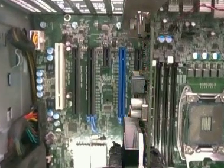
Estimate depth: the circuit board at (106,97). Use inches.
12.4in
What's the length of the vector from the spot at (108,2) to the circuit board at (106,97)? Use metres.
0.125m
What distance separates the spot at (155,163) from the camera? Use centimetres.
12.2cm
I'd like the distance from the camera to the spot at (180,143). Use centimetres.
31.6cm
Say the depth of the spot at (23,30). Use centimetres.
29.8cm
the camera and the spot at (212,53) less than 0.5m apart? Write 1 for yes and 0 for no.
1
